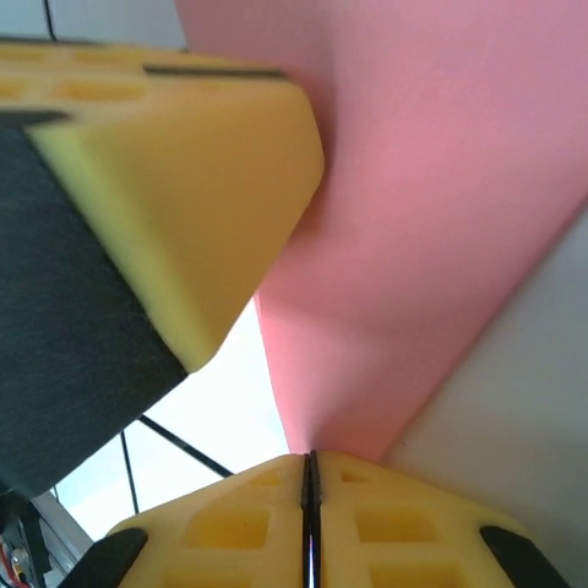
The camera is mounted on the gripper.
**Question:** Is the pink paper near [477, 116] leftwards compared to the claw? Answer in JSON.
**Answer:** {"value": false}

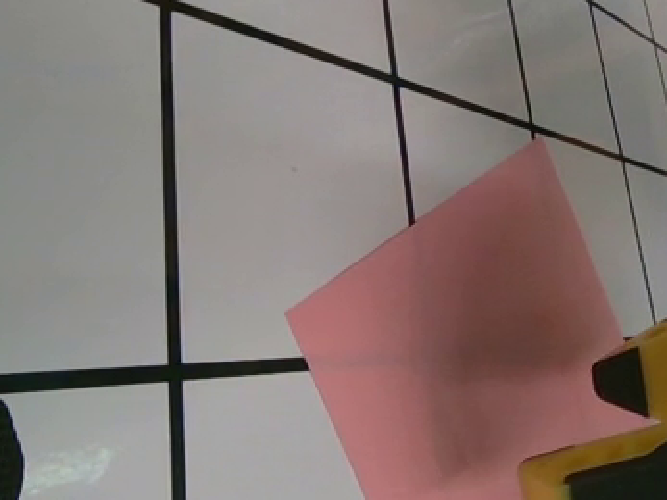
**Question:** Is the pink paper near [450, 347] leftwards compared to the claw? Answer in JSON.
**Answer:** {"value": false}

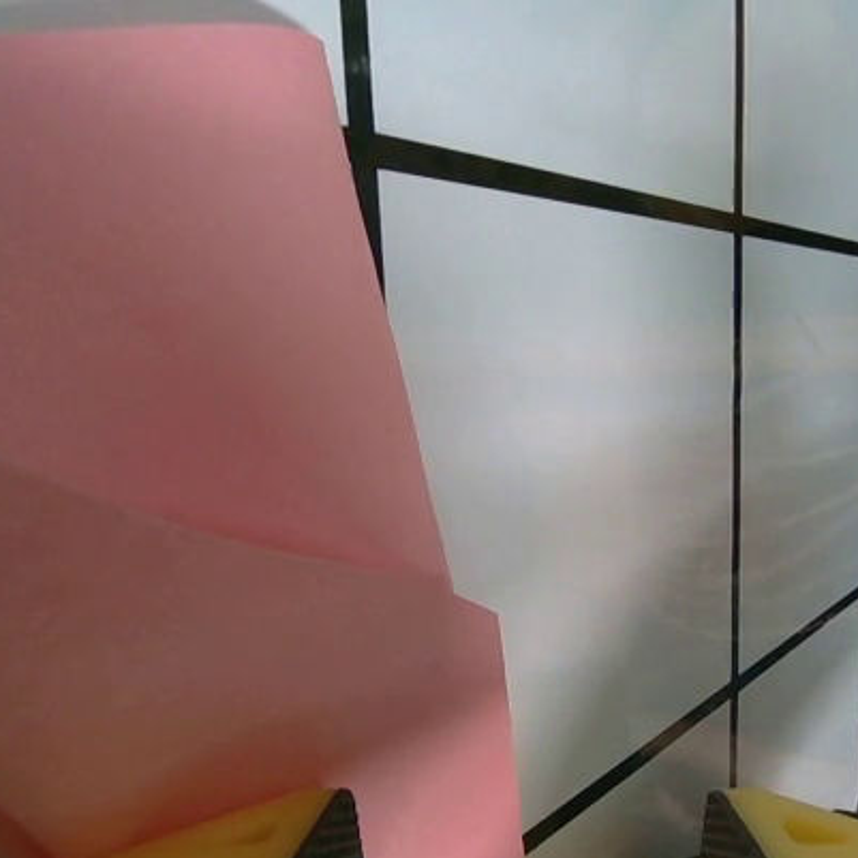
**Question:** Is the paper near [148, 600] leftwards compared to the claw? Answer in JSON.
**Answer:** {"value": true}

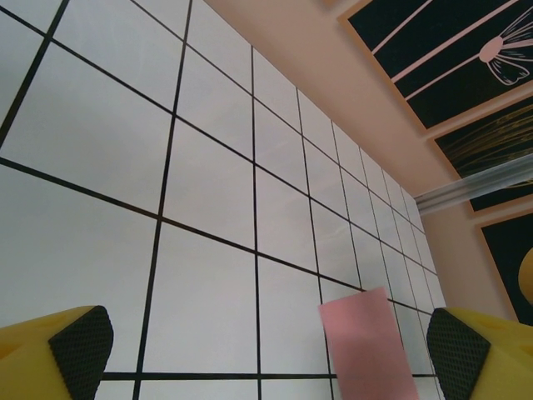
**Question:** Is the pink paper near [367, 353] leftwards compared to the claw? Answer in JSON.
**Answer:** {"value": false}

